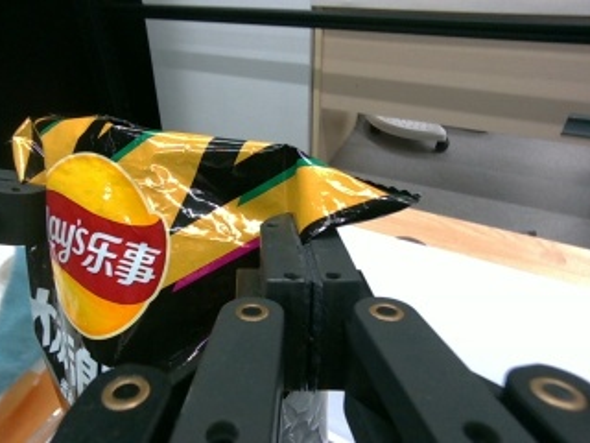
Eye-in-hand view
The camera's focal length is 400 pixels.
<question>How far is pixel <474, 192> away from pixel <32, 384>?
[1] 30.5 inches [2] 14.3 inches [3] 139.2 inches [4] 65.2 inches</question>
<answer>4</answer>
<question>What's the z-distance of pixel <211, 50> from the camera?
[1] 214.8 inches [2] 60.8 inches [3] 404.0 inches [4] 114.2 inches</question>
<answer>2</answer>
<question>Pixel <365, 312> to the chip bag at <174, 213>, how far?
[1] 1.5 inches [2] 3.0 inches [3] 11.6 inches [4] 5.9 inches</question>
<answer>2</answer>
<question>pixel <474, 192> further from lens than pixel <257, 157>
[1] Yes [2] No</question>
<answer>1</answer>
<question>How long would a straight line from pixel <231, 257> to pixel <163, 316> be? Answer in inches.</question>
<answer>1.1 inches.</answer>
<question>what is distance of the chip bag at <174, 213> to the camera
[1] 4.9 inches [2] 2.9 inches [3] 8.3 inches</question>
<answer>1</answer>
